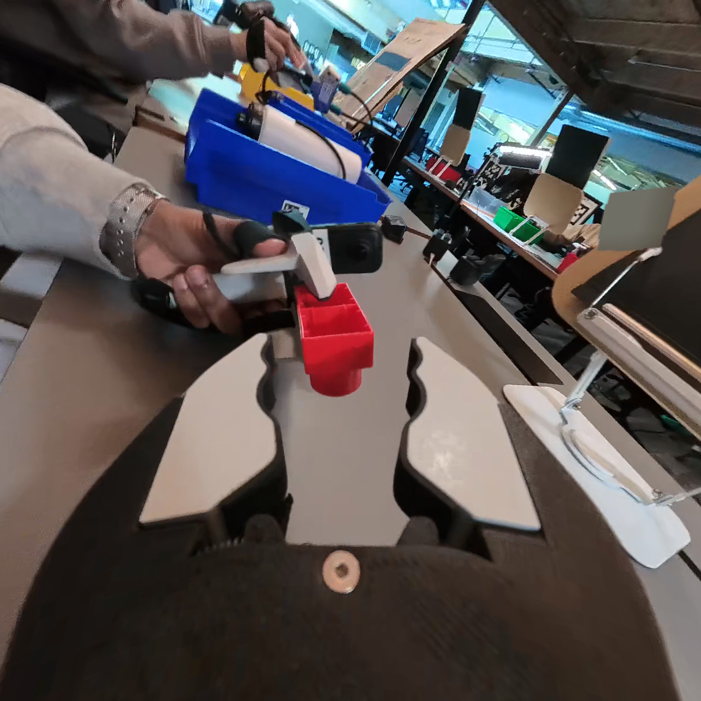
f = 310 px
Q1. I want the one farther from the camera, pixel (16, 233) or pixel (640, 344).
A1. pixel (640, 344)

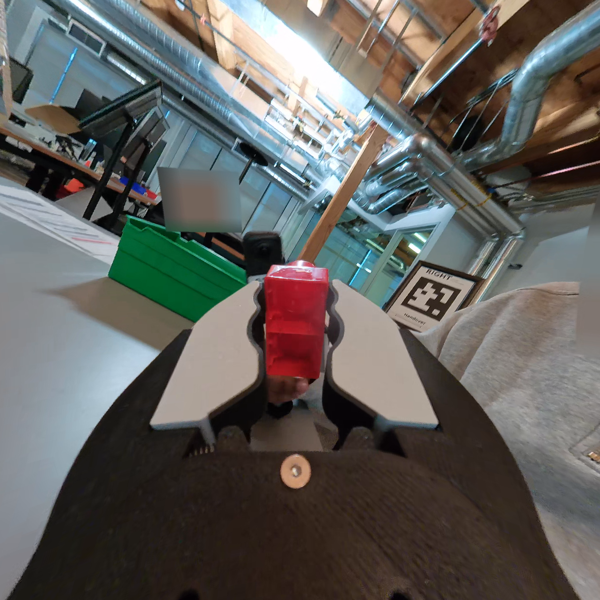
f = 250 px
Q2. I want the one farther from the camera, pixel (391, 259) or pixel (337, 77).
A2. pixel (391, 259)

